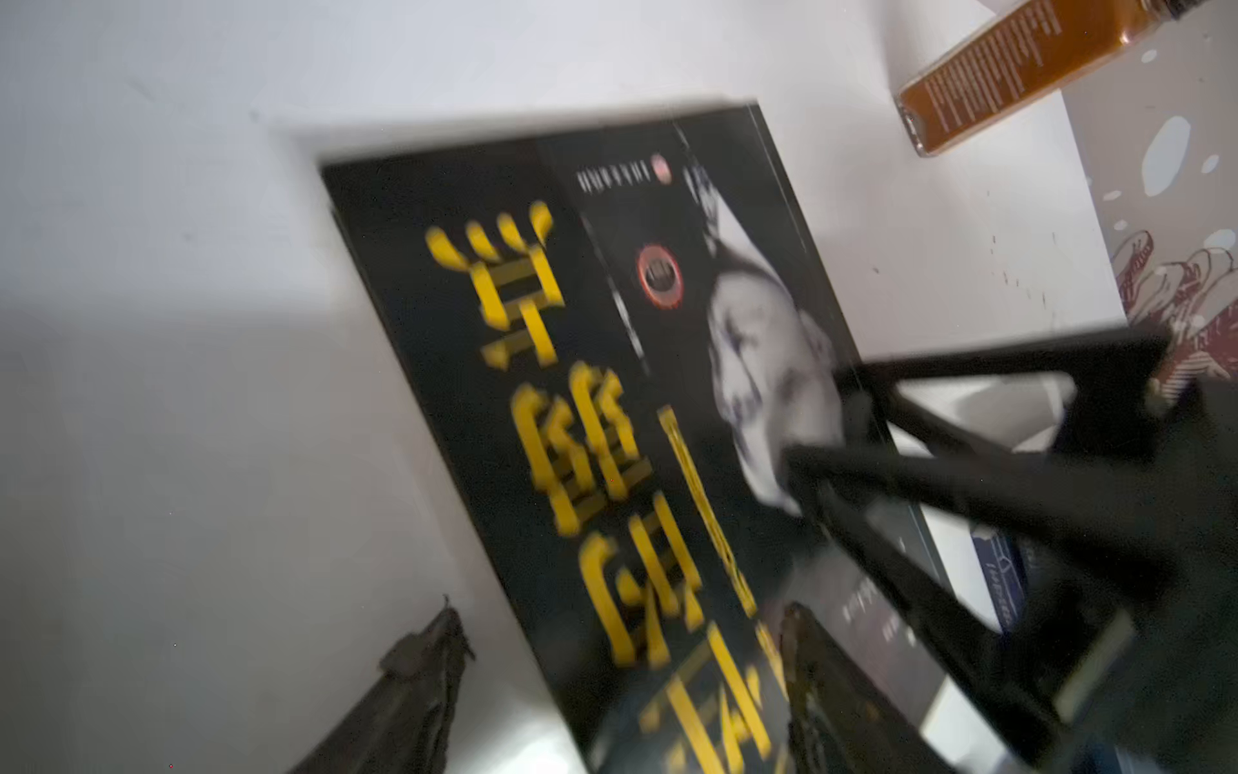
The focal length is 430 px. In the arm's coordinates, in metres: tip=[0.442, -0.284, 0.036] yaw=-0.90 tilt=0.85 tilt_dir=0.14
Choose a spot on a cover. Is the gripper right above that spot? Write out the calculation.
Cover: at (595, 275)
Going straight down, the gripper lands at: (582, 608)
Error right in the image ≈ 0.002 m
Error up in the image ≈ 0.085 m
Image right, in the arm's axes = (cos(yaw), sin(yaw)) = (cos(-0.90), sin(-0.90)) = (0.622, -0.783)
Image up, in the arm's axes = (-sin(yaw), cos(yaw)) = (0.783, 0.622)
Move = error right × image right + error up × image up = 0.002 × (0.622, -0.783) + 0.085 × (0.783, 0.622) = (0.068, 0.051) m
Target = tip + move = (0.442, -0.284) + (0.068, 0.051) = (0.510, -0.233) m
Length of the move = √(0.068² + 0.051²) = 0.085 m
Lined up (within 0.02 m)? 0.085 ≥ 0.02, so no
